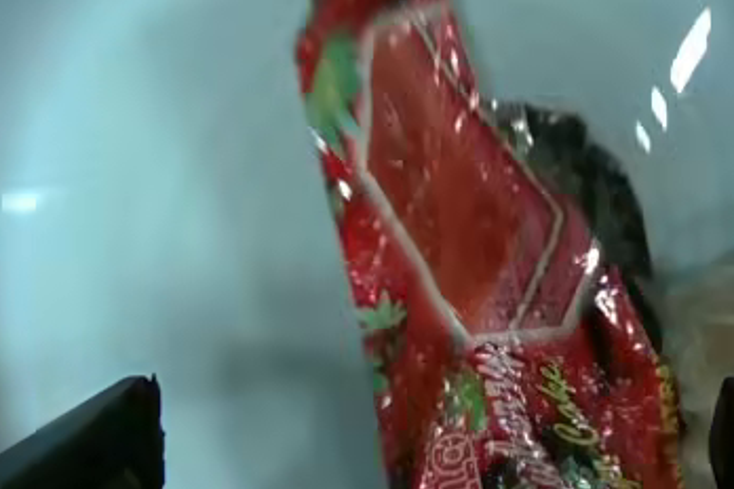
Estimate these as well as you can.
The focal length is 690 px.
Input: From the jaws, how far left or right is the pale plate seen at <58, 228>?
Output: Left by 6.2 centimeters
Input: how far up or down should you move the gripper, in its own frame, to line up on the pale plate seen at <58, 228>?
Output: Up by 1.5 centimeters
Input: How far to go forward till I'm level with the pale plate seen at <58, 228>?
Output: 2.4 centimeters
